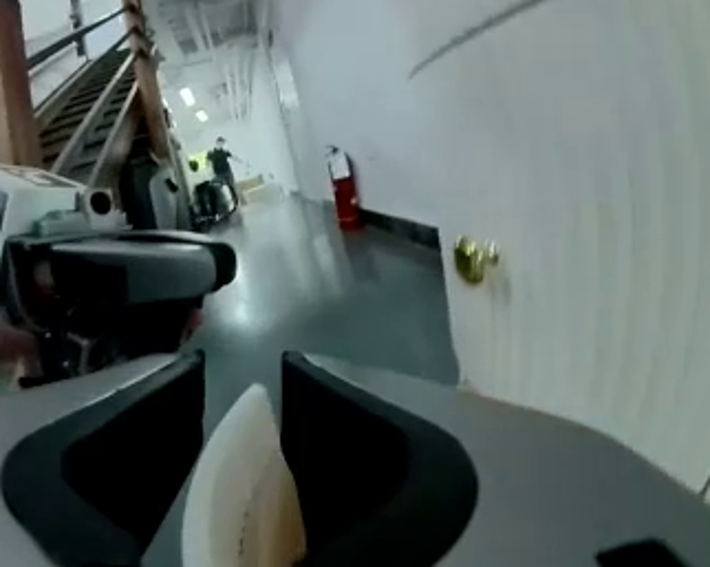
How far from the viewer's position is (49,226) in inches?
5.70

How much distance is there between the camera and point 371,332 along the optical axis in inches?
34.82

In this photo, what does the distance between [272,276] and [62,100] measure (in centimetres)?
113.5

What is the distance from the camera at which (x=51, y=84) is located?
2.36 meters

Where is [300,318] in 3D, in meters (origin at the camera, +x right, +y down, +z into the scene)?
(-0.160, 0.110, 1.036)

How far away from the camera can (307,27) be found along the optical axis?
1722mm

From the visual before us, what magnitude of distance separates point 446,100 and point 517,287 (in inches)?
4.30

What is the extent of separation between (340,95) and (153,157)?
129.7 centimetres

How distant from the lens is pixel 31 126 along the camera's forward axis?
0.53m

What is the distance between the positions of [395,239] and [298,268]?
1.494 feet

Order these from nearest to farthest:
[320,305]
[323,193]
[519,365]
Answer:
[519,365] → [320,305] → [323,193]

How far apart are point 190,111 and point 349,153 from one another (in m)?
3.83

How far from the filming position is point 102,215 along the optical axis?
0.18m

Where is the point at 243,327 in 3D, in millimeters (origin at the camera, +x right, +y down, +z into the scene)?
(-343, 150, 1038)

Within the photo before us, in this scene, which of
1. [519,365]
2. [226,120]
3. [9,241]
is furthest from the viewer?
[226,120]

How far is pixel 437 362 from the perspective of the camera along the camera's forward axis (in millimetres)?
726

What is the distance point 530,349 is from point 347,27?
5.259ft

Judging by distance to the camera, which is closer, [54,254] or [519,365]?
[54,254]

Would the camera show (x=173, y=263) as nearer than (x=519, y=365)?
Yes

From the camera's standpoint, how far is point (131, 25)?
178.0 cm

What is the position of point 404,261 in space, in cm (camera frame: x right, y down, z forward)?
(18.3, -7.8, 127.9)

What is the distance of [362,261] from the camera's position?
140.0 centimetres

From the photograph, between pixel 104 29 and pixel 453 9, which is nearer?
pixel 453 9
